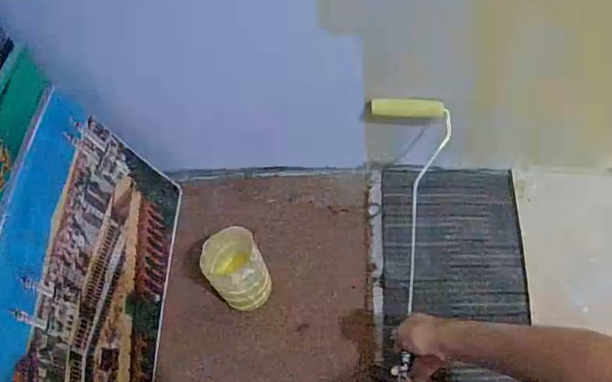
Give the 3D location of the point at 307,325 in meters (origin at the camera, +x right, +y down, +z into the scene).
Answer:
(0.002, 0.224, 0.781)

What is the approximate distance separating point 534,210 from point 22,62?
2.988 ft

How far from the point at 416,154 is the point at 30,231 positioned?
0.659m

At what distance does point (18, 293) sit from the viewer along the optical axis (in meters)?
0.545

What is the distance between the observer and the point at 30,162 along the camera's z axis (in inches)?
24.34

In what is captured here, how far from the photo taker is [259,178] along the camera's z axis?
0.945m

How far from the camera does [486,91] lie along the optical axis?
2.662 feet

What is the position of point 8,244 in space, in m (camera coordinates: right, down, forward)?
(-0.396, 0.056, 0.553)

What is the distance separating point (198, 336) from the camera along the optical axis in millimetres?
785

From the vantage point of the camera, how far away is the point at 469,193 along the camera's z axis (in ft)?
2.886

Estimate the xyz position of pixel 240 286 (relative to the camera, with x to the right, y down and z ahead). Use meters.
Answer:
(-0.100, 0.143, 0.720)

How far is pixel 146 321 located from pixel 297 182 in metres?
0.386

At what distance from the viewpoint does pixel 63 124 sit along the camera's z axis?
696 millimetres

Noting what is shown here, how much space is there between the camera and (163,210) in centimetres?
90.2

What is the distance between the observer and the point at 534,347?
1.314 feet
